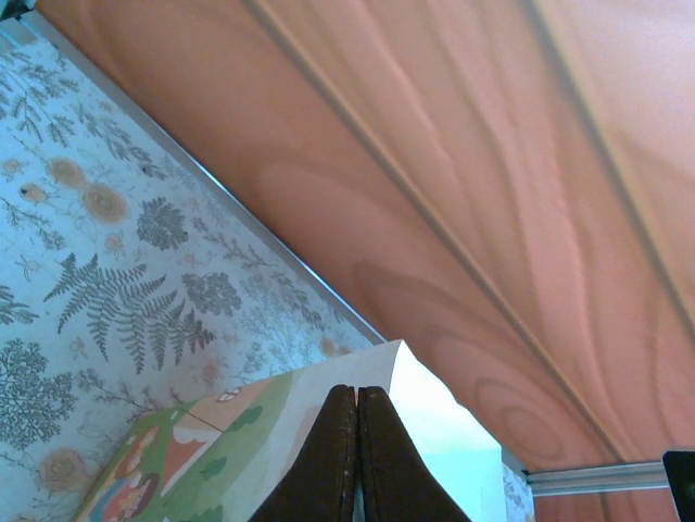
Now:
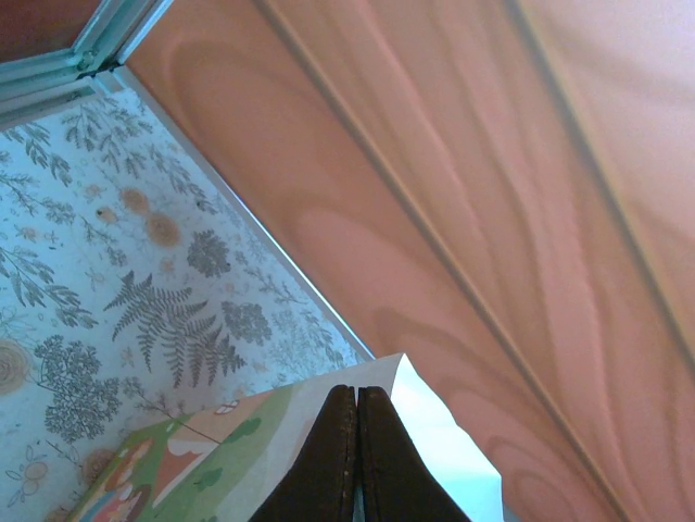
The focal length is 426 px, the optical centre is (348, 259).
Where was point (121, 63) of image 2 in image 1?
[29, 7]
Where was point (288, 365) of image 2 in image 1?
[262, 333]
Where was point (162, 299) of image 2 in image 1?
[112, 280]
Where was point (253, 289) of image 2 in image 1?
[217, 257]
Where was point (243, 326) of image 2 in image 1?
[209, 298]
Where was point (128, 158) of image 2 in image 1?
[52, 123]
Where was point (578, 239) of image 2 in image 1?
[559, 177]
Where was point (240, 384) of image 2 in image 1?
[211, 360]
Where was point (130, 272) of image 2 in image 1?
[71, 255]
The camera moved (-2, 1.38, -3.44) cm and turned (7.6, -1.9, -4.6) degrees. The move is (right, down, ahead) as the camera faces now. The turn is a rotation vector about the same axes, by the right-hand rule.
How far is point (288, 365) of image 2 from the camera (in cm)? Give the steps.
Same point in image 1: (262, 333)
Lens distortion: small
Corrected for the turn = (262, 333) rotated by (-7.6, 1.9, 4.6) degrees = (266, 385)
Parallax in x = 266 - 288 = -22 px
Pixels from centre = 266 - 348 = -82 px
Depth = (focal length * move right - pixels from centre * move ahead) / parallax = (426 * (-2) - (-82) * (-3.44)) / (-22) = (-852 - 282.08) / (-22) = -1134.08 / (-22) = 51.5 cm
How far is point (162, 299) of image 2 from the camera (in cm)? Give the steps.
Same point in image 1: (112, 280)
Lens distortion: small
Corrected for the turn = (112, 280) rotated by (-7.6, 1.9, 4.6) degrees = (124, 318)
Parallax in x = 124 - 162 = -38 px
Pixels from centre = 124 - 348 = -224 px
Depth = (focal length * move right - pixels from centre * move ahead) / parallax = (426 * (-2) - (-224) * (-3.44)) / (-38) = (-852 - 770.56) / (-38) = -1622.56 / (-38) = 42.7 cm
